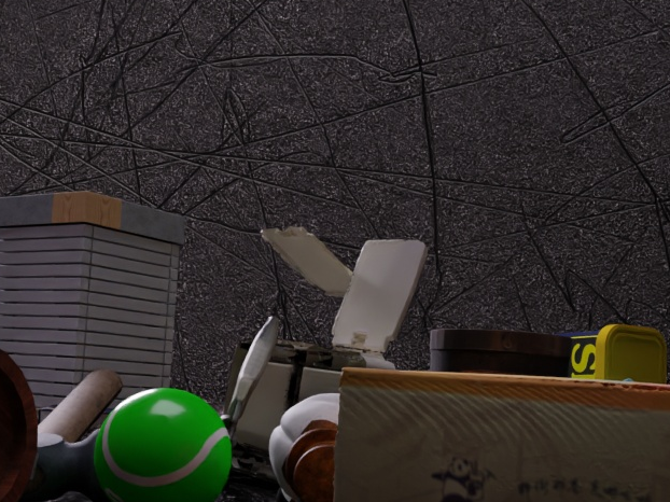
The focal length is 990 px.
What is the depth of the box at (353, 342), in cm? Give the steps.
Endpoints: (292, 227), (261, 456)
Actual span ≈ 16.0 cm
Apparent span = √((292 - 261)² + (456 - 227)²) = 231 px
Distance from the camera = focal length · actual span / apparent span = 990 · 16.0 / 231 = 68.6 cm
